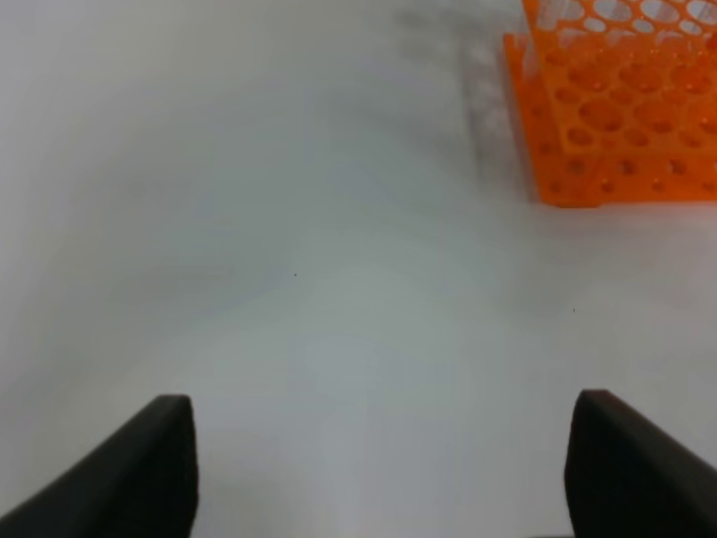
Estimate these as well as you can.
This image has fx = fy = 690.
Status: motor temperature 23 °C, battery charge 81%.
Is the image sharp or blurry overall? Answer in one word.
Blurry

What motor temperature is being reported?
23 °C

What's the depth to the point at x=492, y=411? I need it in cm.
~38.3 centimeters

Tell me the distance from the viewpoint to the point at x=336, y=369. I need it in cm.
~38.9 centimeters

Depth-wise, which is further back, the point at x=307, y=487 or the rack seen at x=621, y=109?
The rack seen at x=621, y=109

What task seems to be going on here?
Possibly approaching a tube rack; it's unclear.

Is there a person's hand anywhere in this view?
No, none in view.

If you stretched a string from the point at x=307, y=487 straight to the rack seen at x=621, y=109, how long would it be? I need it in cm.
~30.2 centimeters

